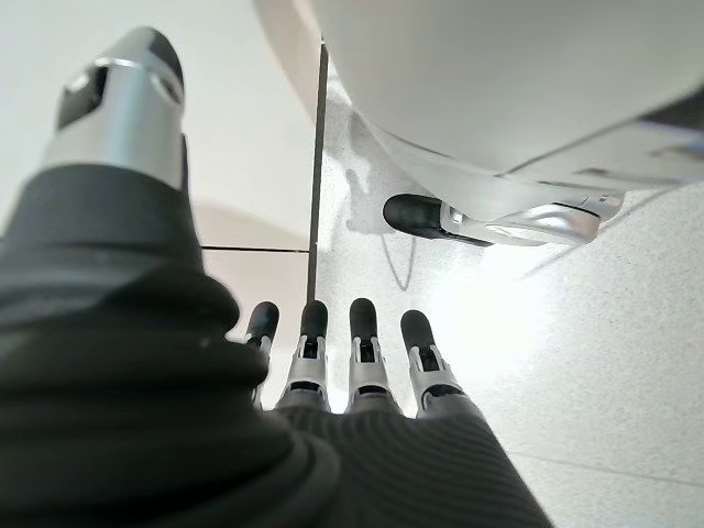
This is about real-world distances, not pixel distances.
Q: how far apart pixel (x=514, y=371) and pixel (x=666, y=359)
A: 0.210m
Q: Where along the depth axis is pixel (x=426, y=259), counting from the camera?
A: 0.589m
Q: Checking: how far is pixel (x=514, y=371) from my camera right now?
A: 0.559m
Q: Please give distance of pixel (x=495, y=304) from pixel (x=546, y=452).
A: 0.236m
